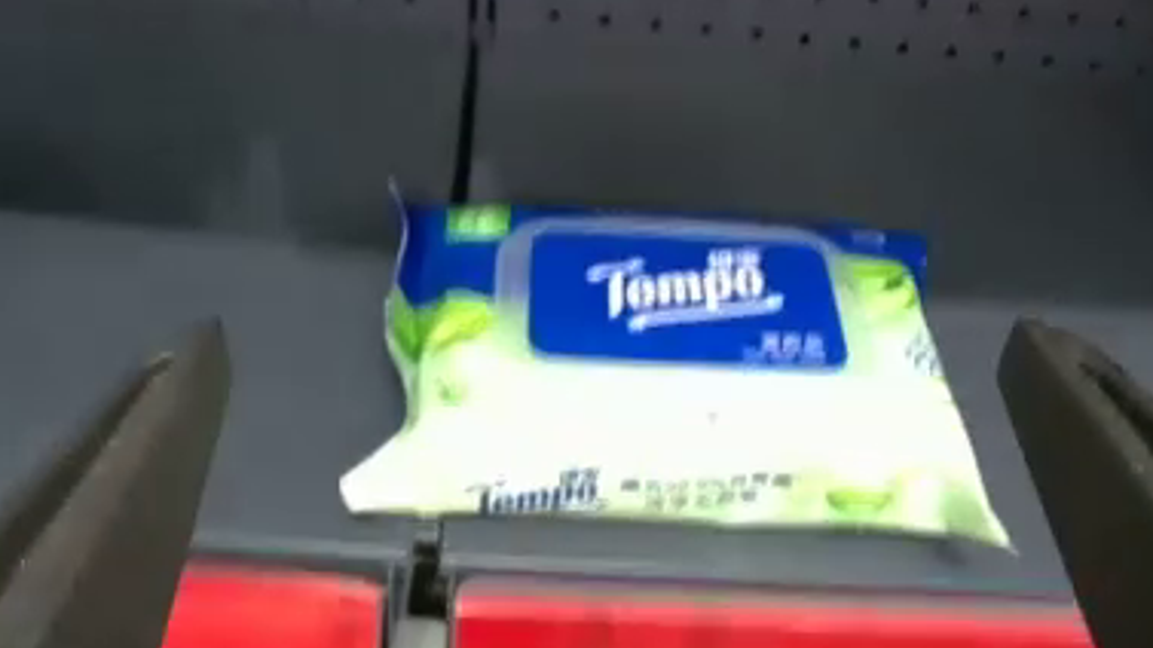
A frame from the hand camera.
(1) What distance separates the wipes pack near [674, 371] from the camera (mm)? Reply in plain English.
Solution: From the lens, the wipes pack near [674, 371] is about 300 millimetres away.
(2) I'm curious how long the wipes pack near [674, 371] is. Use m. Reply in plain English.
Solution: Taking its longest dimension, the wipes pack near [674, 371] measures about 0.174 metres.
